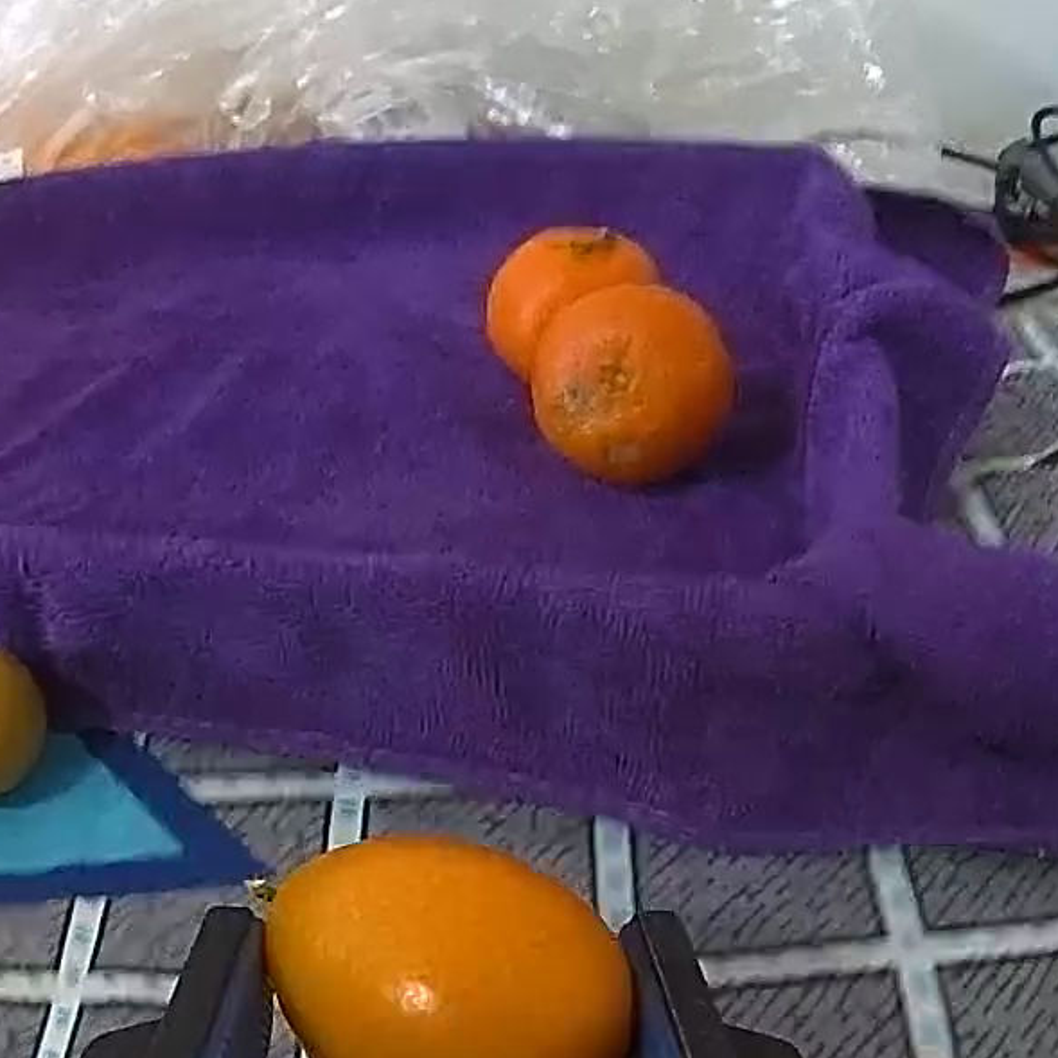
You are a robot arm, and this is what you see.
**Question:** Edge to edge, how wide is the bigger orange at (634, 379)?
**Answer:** 4 centimetres

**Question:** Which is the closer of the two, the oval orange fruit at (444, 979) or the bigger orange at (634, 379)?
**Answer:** the oval orange fruit

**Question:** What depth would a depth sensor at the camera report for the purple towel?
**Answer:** 26 centimetres

